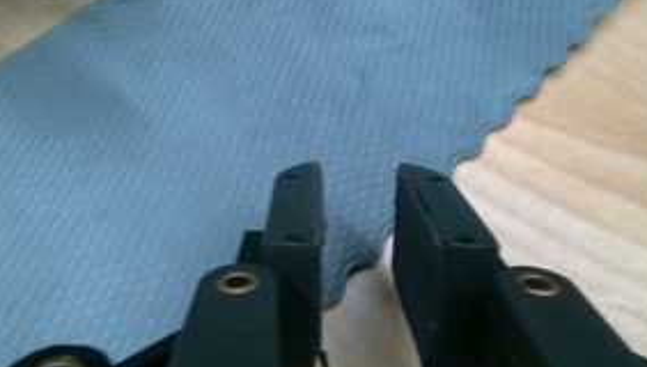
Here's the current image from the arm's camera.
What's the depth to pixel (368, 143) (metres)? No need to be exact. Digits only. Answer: 0.13
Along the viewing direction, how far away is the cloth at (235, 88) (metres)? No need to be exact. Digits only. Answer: 0.15
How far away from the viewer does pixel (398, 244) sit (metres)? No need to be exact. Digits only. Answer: 0.09
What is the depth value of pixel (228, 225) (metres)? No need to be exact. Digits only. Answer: 0.12
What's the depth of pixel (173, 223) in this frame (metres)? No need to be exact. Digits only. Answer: 0.12
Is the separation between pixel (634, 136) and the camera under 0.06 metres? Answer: No
